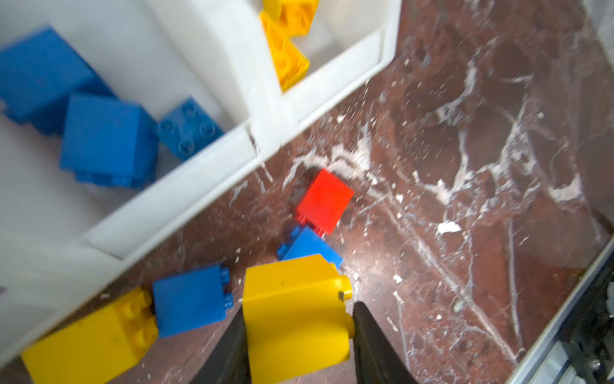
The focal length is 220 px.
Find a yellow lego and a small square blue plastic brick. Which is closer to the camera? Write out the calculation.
Yellow lego: pixel (299, 325), depth ≈ 8.0 cm
Small square blue plastic brick: pixel (192, 303), depth ≈ 13.5 cm
Comparison: 8.0 < 13.5
Closer: yellow lego
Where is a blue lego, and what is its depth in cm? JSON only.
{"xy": [109, 143], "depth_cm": 11.5}
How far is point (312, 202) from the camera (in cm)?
16.3
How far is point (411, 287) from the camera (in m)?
0.195
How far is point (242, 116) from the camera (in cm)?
13.3
